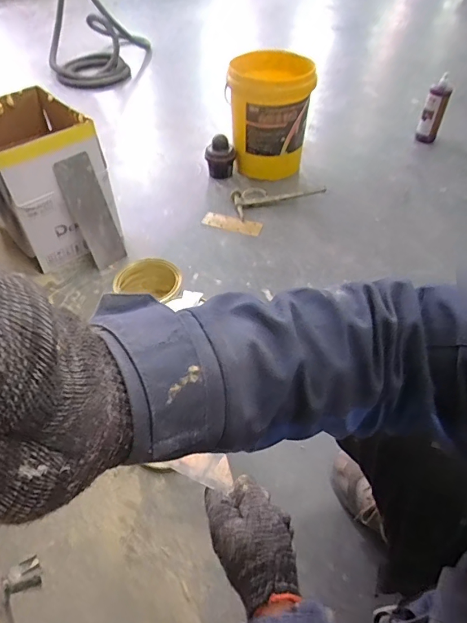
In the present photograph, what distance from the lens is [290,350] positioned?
0.245m

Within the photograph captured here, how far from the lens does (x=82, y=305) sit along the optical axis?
1.142m

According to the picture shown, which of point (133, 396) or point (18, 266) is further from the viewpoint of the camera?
point (18, 266)

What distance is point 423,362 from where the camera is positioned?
0.277m

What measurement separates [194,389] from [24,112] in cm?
135.3

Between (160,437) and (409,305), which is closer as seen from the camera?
(160,437)

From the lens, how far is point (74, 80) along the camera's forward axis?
239.6cm

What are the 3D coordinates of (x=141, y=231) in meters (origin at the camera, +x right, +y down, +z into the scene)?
(-0.281, -0.245, 1.306)

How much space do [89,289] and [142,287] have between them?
17.2 cm

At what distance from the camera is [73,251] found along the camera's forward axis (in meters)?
1.233

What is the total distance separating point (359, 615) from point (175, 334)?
2.381 feet

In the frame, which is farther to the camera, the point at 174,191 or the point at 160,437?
the point at 174,191

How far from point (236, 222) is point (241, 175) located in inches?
11.75

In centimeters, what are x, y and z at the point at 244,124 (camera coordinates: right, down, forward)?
(3.8, -65.4, 148.8)

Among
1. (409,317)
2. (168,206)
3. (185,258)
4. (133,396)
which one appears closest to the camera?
(133,396)

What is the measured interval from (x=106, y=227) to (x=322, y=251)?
650 millimetres

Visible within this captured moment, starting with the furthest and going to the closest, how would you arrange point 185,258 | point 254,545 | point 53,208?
point 185,258, point 53,208, point 254,545

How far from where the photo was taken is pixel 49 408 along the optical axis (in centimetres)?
13.1

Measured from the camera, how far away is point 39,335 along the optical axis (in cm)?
13.3

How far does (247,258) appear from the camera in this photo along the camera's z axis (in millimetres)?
1286

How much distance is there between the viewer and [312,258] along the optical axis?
1.279m

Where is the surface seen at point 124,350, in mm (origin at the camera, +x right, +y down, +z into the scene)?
(-51, 18, 200)

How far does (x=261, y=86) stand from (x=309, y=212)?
16.88 inches
